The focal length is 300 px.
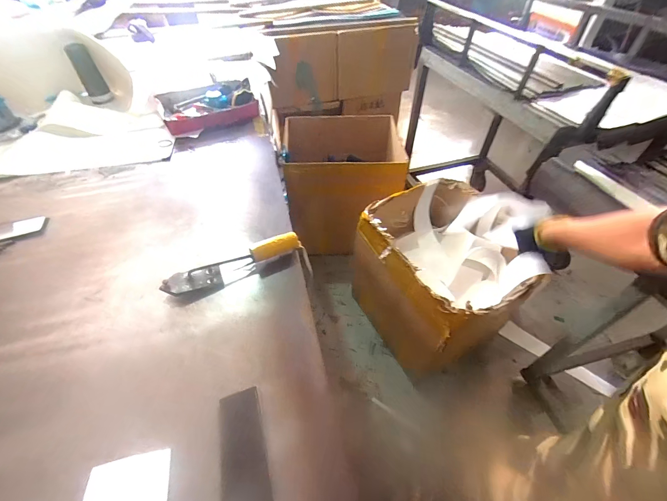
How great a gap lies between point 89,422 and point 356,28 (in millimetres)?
2085

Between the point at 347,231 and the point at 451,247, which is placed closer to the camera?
the point at 451,247

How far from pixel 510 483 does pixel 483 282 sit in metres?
0.76

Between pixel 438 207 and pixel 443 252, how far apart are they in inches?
7.49

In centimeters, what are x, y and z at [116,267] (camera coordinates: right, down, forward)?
(-45.5, 3.5, 63.8)

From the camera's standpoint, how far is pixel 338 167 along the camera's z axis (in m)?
1.27

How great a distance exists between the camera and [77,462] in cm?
41.3

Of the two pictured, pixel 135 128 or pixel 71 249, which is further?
pixel 135 128

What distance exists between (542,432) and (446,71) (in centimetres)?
147.7

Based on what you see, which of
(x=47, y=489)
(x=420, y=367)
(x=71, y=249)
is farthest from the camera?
(x=420, y=367)

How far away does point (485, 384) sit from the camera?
4.322ft

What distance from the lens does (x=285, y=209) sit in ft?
2.49

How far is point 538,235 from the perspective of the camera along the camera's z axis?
1.941ft

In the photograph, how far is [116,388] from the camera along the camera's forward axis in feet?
1.56

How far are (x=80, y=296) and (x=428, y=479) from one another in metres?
1.19

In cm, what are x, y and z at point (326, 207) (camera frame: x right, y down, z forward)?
(-3.0, -20.7, 145.9)

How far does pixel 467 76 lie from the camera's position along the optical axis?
3.668 feet

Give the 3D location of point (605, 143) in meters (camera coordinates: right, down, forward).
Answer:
(0.751, -0.293, 0.839)

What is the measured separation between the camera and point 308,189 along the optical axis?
1363 millimetres

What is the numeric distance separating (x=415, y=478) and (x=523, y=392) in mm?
595

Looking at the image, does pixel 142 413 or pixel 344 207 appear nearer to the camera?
pixel 142 413

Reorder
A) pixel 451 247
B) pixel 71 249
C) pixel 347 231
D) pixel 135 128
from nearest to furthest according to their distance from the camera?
pixel 71 249, pixel 135 128, pixel 451 247, pixel 347 231

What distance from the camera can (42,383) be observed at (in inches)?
18.95
